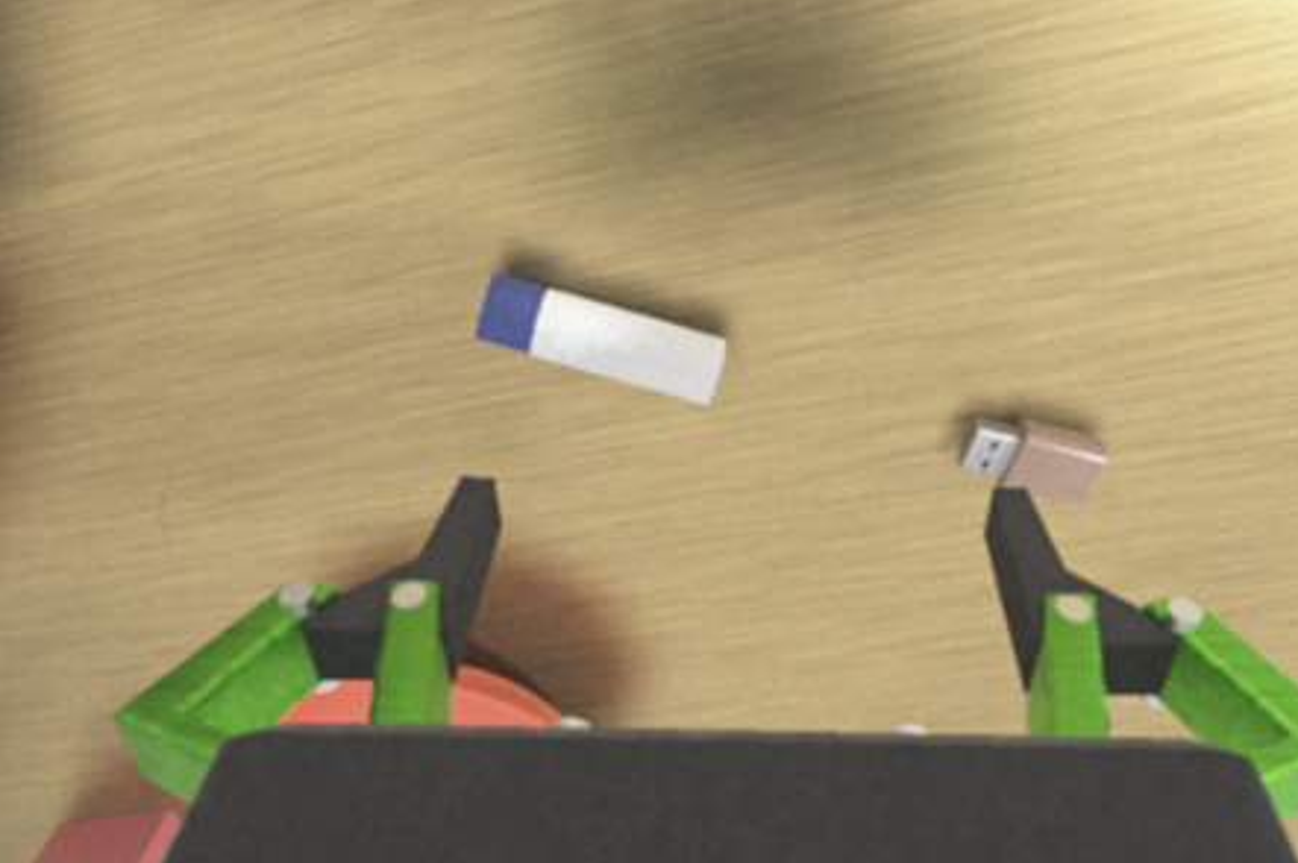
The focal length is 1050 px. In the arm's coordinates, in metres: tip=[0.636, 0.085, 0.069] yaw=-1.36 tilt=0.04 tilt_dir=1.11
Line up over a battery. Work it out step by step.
Battery: at (600, 339)
Spot straight below the gripper: (757, 308)
Gap right in the image ≈ -0.032 m
Gap up in the image ≈ 0.000 m
Image right, in the arm's axes = (cos(yaw), sin(yaw)) = (cos(-1.36), sin(-1.36)) = (0.209, -0.978)
Image up, in the arm's axes = (-sin(yaw), cos(yaw)) = (0.978, 0.209)
Move = gap right · image right + gap up · image up = -0.032 · (0.209, -0.978) + 0.000 · (0.978, 0.209) = (-0.007, 0.031) m
Target = tip + move = (0.636, 0.085) + (-0.007, 0.031) = (0.629, 0.116) m
Distance to move = √((-0.007)² + 0.031²) = 0.032 m
Lined up before moving (within 0.02 m)? 0.032 ≥ 0.02, so no
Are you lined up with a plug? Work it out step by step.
Plug: at (1035, 459)
Spot straight below the gripper: (757, 308)
Gap right in the image ≈ 0.062 m
Gap up in the image ≈ -0.031 m
Image right, in the arm's axes = (cos(yaw), sin(yaw)) = (cos(-1.36), sin(-1.36)) = (0.209, -0.978)
Image up, in the arm's axes = (-sin(yaw), cos(yaw)) = (0.978, 0.209)
Move = gap right · image right + gap up · image up = 0.062 · (0.209, -0.978) + (-0.031) · (0.978, 0.209) = (-0.017, -0.067) m
Target = tip + move = (0.636, 0.085) + (-0.017, -0.067) = (0.619, 0.018) m
Distance to move = √((-0.017)² + (-0.067)²) = 0.069 m
Lined up (within 0.02 m)? 0.069 ≥ 0.02, so no
